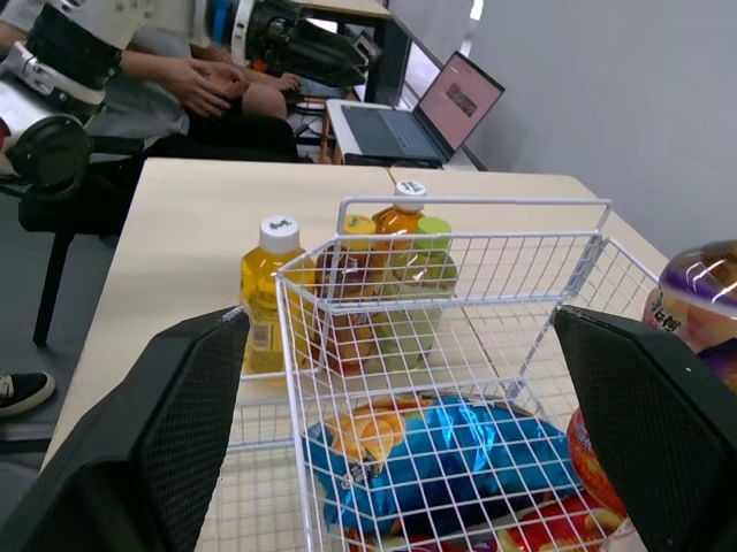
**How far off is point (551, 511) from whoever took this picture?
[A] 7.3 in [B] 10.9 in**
[B] 10.9 in

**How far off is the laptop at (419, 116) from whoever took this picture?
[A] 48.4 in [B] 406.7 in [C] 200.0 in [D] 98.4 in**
[A] 48.4 in

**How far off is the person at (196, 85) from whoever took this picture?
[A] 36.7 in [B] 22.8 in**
[A] 36.7 in

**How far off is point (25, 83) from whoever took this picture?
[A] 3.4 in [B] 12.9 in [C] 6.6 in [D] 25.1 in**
[B] 12.9 in

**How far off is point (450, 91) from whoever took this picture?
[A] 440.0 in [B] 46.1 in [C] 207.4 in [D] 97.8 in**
[B] 46.1 in

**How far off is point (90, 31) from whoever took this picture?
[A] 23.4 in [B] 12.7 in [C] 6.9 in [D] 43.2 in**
[B] 12.7 in

